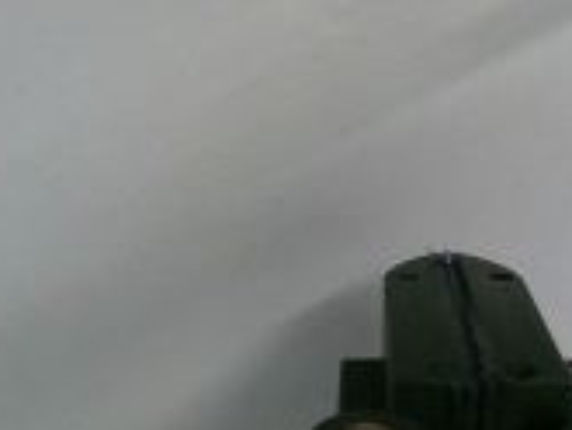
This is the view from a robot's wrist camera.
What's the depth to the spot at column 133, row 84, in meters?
Depth: 0.143 m.
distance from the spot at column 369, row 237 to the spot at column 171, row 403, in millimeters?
Straight line: 41 mm.
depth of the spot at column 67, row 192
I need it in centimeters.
About 13.4 cm.
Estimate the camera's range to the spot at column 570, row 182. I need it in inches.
The camera is 4.9 in from the spot at column 570, row 182.
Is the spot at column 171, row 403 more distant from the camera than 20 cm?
nope
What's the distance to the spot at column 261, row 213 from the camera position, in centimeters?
I'd estimate 12.8 cm.
